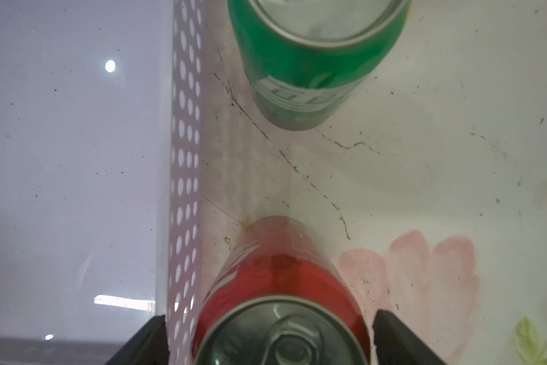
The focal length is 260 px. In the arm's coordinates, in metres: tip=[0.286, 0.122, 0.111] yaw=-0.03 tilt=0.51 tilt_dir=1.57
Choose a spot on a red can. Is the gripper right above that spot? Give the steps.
Red can: at (282, 274)
Where the gripper would land: (270, 327)
Offset right in the image ≈ 0.003 m
Offset up in the image ≈ 0.021 m
Image right, in the arm's axes = (cos(yaw), sin(yaw)) = (cos(-0.03), sin(-0.03)) = (1.000, -0.030)
Image up, in the arm's axes = (-sin(yaw), cos(yaw)) = (0.030, 1.000)
Move = offset right × image right + offset up × image up = 0.003 × (1.000, -0.030) + 0.021 × (0.030, 1.000) = (0.004, 0.021) m
Goal = tip + move = (0.286, 0.122) + (0.004, 0.021) = (0.290, 0.143) m
Distance to move = √(0.004² + 0.021²) = 0.021 m
Lined up (within 0.02 m)? 0.021 ≥ 0.02, so no
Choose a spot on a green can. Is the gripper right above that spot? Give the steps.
Green can: at (311, 58)
Where the gripper would land: (270, 327)
Offset right in the image ≈ 0.011 m
Offset up in the image ≈ 0.086 m
Image right, in the arm's axes = (cos(yaw), sin(yaw)) = (cos(-0.03), sin(-0.03)) = (1.000, -0.030)
Image up, in the arm's axes = (-sin(yaw), cos(yaw)) = (0.030, 1.000)
Move = offset right × image right + offset up × image up = 0.011 × (1.000, -0.030) + 0.086 × (0.030, 1.000) = (0.014, 0.086) m
Goal = tip + move = (0.286, 0.122) + (0.014, 0.086) = (0.300, 0.208) m
Distance to move = √(0.014² + 0.086²) = 0.087 m
Lined up (within 0.02 m)? 0.087 ≥ 0.02, so no
